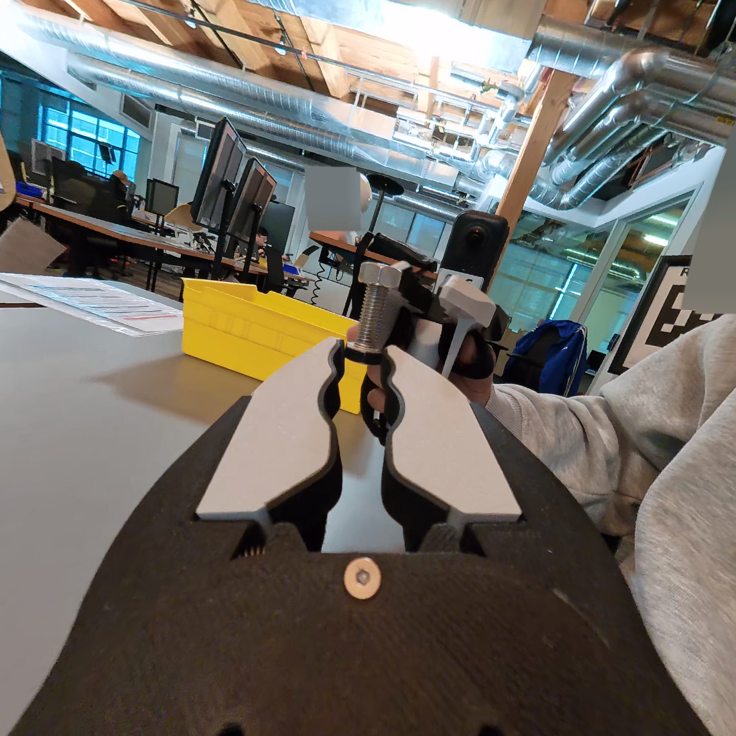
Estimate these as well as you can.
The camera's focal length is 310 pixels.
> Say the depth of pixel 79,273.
2.030 m
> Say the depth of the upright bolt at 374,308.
0.128 m
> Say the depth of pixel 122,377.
0.328 m
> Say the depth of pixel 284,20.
3.570 m
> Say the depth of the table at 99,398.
0.281 m
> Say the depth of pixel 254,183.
1.311 m
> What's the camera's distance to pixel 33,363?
0.301 m
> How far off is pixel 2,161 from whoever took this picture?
0.295 m
